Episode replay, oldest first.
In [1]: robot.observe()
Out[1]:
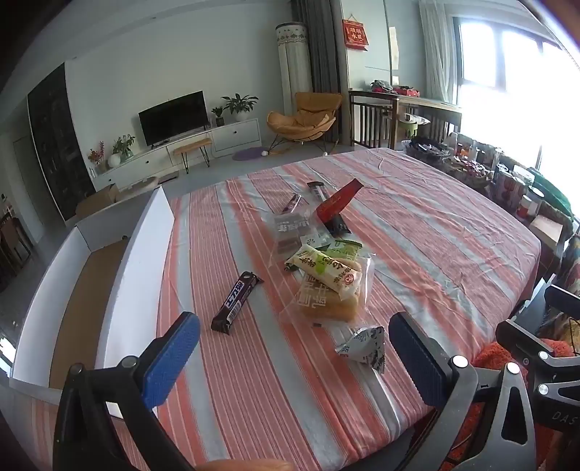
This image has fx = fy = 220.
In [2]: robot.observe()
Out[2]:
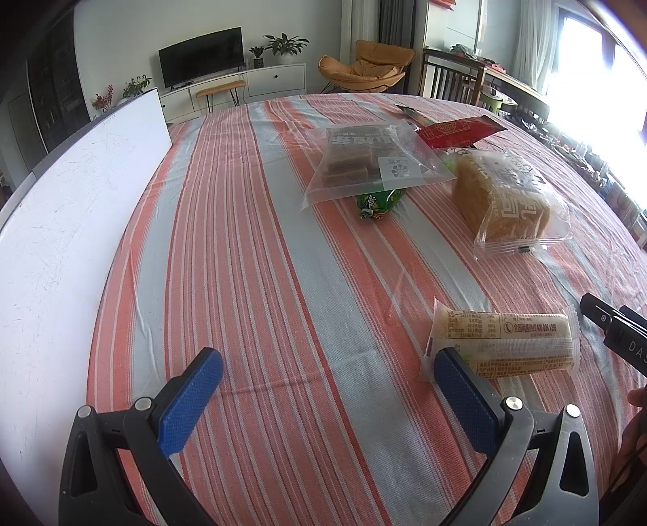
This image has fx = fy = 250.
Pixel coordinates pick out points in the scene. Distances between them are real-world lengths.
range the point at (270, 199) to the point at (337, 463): 0.179 m
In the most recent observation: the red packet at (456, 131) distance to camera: 0.196 m
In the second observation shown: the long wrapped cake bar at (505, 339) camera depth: 0.101 m
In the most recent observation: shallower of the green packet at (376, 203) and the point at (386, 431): The point at (386, 431)
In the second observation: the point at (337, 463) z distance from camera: 0.085 m
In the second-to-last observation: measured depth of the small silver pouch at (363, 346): 0.211 m
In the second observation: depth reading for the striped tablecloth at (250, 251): 0.154 m
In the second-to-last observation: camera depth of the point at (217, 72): 2.047 m
